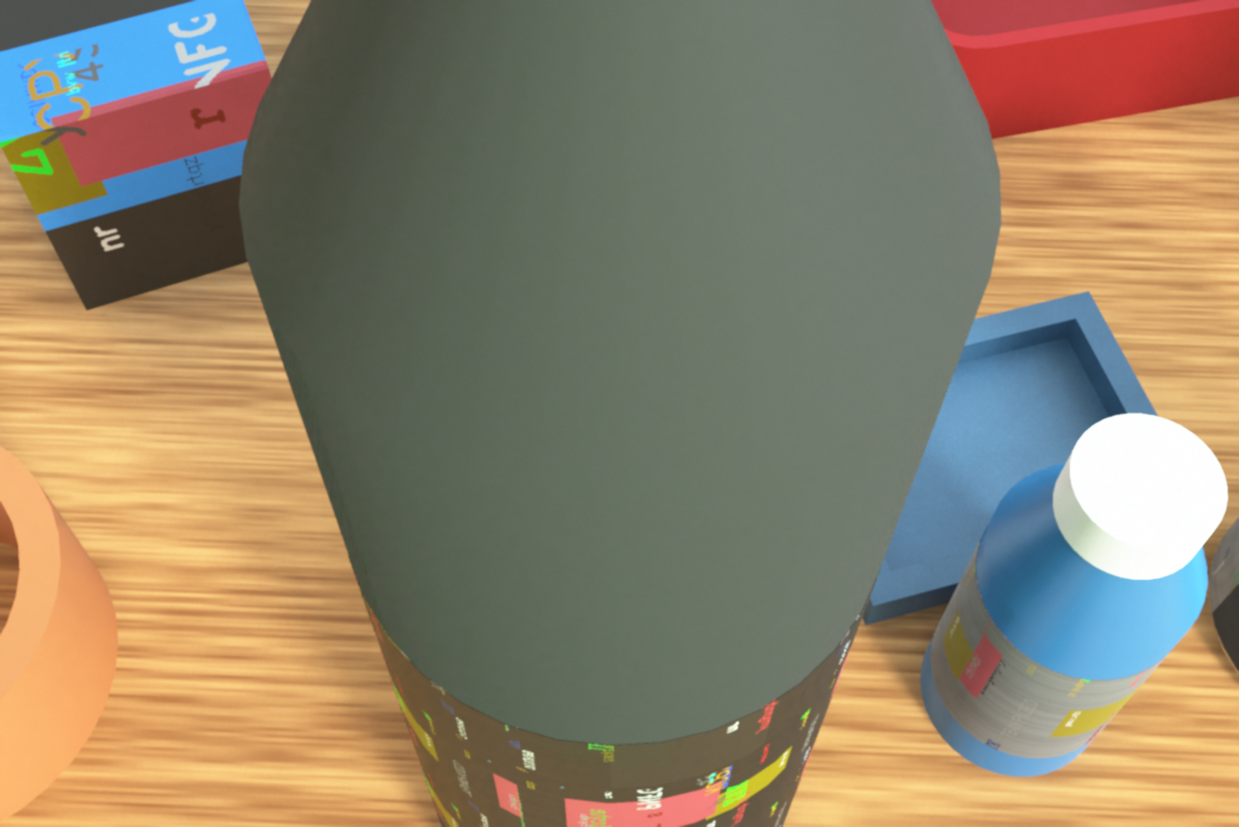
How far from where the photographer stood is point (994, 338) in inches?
16.71

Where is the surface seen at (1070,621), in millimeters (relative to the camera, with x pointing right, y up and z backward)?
(92, -42, -301)

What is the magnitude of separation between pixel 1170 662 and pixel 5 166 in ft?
1.242

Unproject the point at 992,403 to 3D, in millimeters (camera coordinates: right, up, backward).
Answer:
(107, 3, -425)

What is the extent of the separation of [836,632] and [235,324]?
0.899 feet

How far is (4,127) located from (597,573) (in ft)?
0.916

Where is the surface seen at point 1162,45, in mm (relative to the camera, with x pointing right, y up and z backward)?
(168, 114, -459)

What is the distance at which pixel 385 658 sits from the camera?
0.247 meters

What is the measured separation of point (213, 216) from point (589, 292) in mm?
317

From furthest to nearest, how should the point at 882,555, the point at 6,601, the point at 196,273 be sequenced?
the point at 196,273
the point at 6,601
the point at 882,555

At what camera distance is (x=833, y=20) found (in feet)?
0.433

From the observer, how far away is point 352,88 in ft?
0.463

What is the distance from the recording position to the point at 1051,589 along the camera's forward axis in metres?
0.301

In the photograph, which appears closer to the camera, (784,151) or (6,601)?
(784,151)

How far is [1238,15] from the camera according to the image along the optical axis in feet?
1.493

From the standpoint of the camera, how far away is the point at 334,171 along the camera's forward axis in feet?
0.479

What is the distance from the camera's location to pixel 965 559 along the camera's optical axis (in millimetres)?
388

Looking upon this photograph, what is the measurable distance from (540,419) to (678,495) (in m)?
0.016

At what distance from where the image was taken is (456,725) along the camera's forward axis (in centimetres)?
23.2

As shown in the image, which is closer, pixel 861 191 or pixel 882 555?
pixel 861 191

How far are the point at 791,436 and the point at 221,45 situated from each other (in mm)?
292

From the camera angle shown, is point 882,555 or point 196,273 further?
point 196,273

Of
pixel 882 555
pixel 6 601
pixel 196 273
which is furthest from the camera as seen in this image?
pixel 196 273
